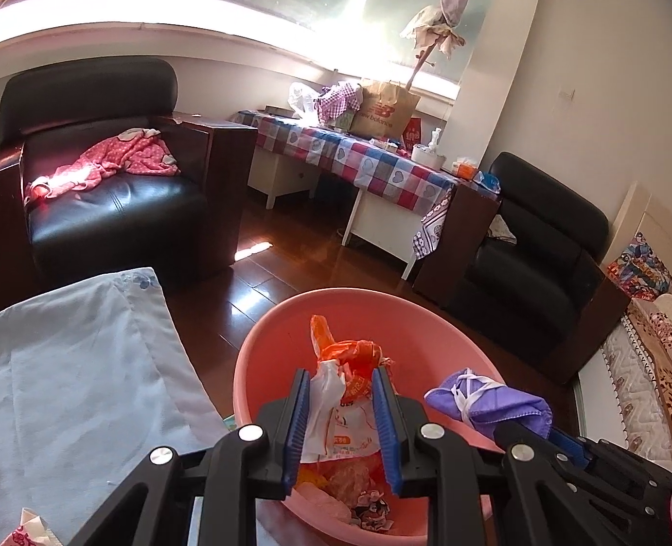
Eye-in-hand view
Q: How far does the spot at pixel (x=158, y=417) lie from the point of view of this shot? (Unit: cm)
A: 15.0cm
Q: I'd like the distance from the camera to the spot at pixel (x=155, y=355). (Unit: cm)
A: 18.7cm
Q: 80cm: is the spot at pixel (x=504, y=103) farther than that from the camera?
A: yep
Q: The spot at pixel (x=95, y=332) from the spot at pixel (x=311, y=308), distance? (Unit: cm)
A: 19.4cm
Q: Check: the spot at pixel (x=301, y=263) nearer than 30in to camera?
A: nope
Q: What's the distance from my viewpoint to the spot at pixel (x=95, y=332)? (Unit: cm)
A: 18.7cm
